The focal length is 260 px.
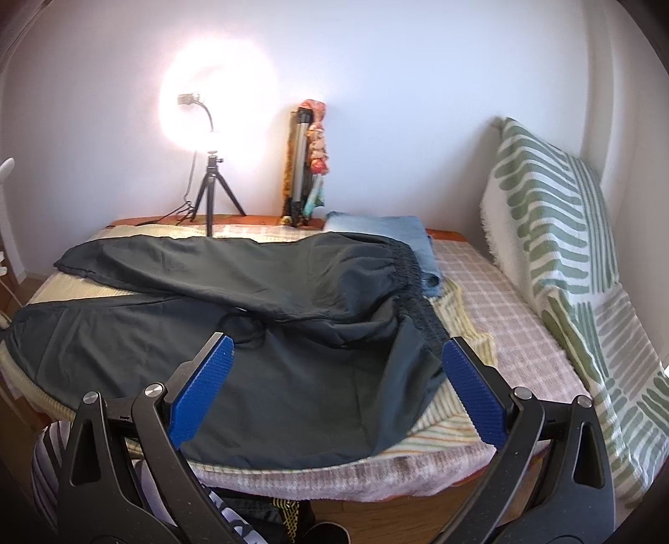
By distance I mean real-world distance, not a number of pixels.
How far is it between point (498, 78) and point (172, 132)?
3.092ft

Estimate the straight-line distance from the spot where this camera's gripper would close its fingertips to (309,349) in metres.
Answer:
0.215

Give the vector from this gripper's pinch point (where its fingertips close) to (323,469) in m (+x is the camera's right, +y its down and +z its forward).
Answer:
(-0.012, 0.161, 0.062)

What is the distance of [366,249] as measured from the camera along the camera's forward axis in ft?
1.485

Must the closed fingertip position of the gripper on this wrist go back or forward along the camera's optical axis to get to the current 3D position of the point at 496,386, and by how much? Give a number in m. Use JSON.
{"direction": "back", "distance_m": 0.061}

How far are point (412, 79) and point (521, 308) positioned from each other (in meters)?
0.610

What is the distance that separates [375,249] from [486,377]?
0.394 metres

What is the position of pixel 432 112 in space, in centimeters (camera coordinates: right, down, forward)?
(26.3, -40.7, 57.1)

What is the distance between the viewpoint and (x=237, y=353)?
12.12 inches

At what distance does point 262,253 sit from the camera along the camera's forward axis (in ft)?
1.644

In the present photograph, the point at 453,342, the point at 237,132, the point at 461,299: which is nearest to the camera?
the point at 453,342

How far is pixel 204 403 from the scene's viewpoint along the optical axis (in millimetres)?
77

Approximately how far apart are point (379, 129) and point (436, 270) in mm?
393

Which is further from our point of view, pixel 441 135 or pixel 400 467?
pixel 441 135

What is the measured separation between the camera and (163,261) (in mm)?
439

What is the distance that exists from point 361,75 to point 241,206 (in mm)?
474

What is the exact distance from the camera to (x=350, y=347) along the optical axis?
1.084ft

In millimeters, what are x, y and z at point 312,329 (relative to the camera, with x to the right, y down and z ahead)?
(-29, 85, 331)

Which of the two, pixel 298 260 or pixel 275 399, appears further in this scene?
pixel 298 260

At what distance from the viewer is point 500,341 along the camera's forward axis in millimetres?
360

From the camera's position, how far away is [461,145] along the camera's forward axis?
624 mm

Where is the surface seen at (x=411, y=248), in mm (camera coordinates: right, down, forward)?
(159, -34, 523)

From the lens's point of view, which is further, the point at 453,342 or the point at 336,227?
the point at 336,227

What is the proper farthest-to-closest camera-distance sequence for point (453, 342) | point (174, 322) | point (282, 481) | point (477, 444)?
1. point (174, 322)
2. point (477, 444)
3. point (282, 481)
4. point (453, 342)

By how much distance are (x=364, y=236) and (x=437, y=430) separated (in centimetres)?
37.9

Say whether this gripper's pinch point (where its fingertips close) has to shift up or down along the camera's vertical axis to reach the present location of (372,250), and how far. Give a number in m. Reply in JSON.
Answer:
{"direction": "up", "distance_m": 0.061}

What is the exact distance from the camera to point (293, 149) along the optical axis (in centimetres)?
57.7
